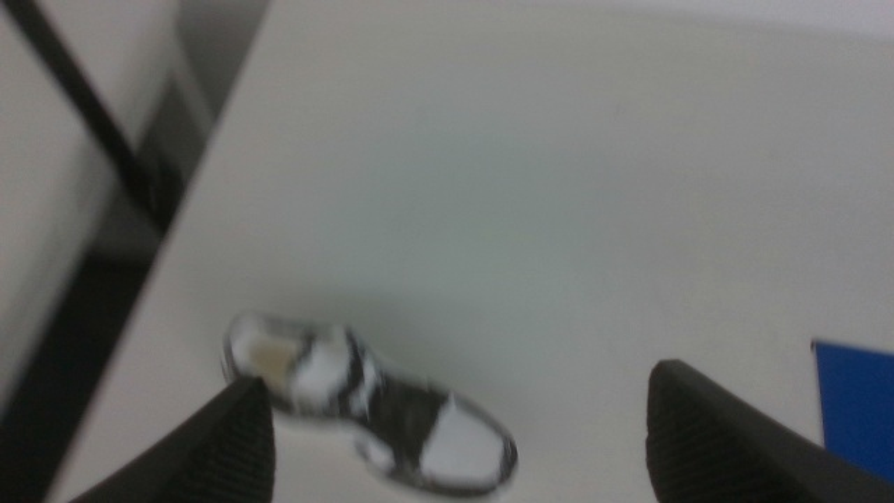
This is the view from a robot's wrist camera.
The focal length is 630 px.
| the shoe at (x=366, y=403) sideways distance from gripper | Left 4.2 centimeters. |
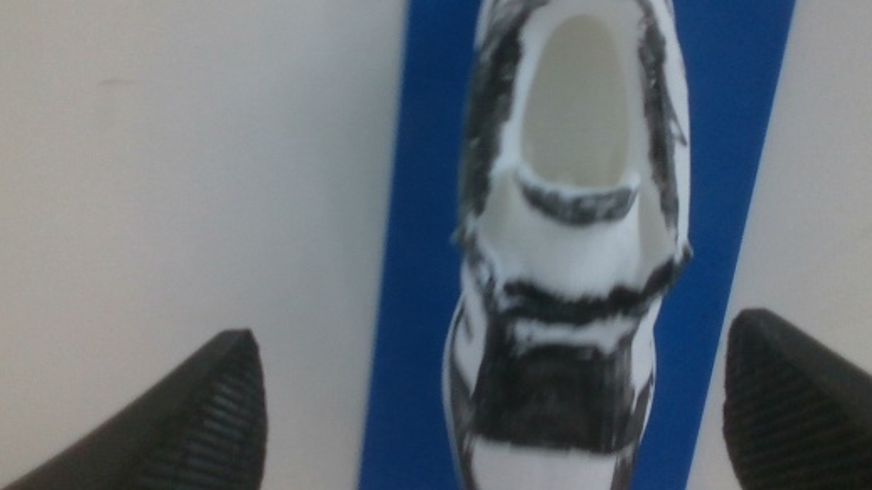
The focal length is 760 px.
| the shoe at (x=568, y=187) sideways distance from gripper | Right 1.3 centimeters. |
